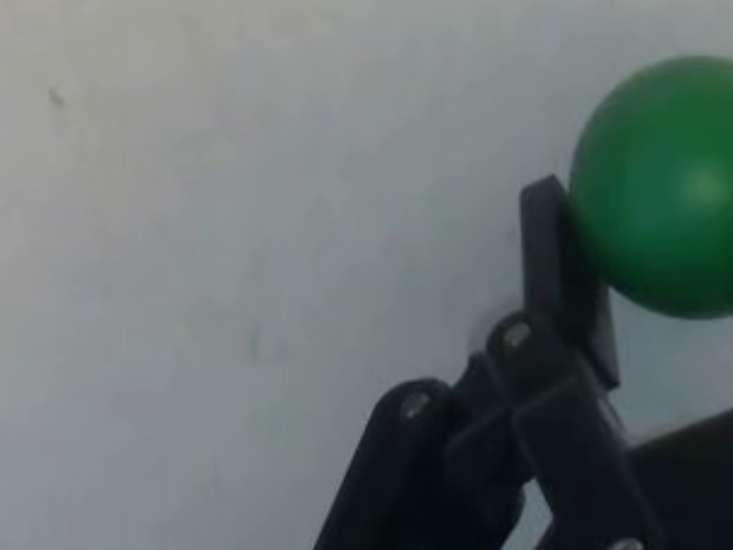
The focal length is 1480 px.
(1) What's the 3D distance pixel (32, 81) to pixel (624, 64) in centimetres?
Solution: 15.3
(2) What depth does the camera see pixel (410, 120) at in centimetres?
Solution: 38.9
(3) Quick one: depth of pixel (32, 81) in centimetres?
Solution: 40.1
